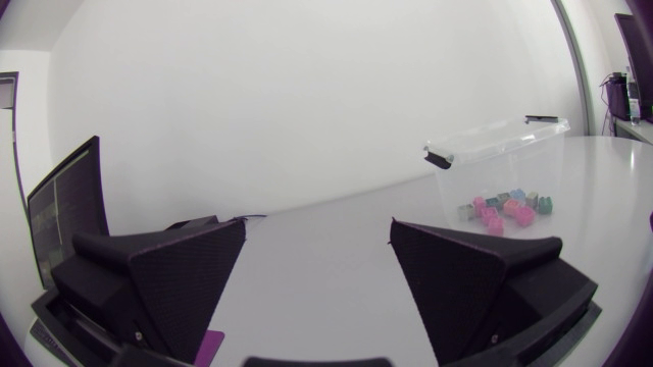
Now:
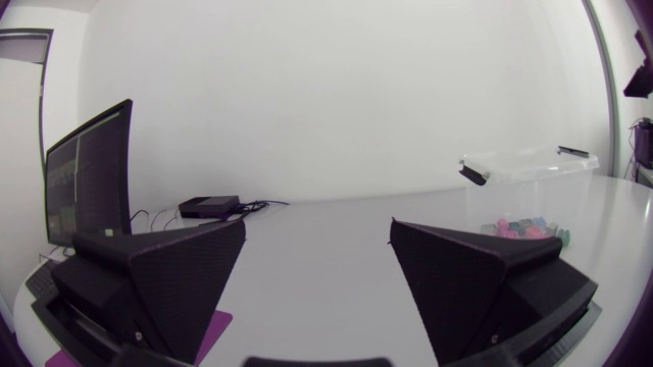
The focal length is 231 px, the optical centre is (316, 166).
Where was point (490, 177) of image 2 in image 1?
[454, 160]
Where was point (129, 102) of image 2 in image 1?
[96, 138]
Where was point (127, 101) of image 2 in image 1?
[94, 138]
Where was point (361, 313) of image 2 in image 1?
[348, 313]
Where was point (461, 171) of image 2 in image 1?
[427, 158]
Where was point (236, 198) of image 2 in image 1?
[214, 217]
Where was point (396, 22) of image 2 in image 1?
[347, 20]
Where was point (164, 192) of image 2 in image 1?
[145, 222]
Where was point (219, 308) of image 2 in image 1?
[212, 328]
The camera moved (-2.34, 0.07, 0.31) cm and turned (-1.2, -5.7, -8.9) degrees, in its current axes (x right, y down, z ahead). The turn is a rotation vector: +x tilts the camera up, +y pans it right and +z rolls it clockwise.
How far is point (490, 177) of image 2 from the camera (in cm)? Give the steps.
In image 1: (454, 160)
Lens distortion: too large to triangulate
Depth by eye ≈ 26.4 cm
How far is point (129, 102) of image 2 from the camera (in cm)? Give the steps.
In image 1: (96, 138)
Lens distortion: too large to triangulate
Depth by eye ≈ 43.0 cm
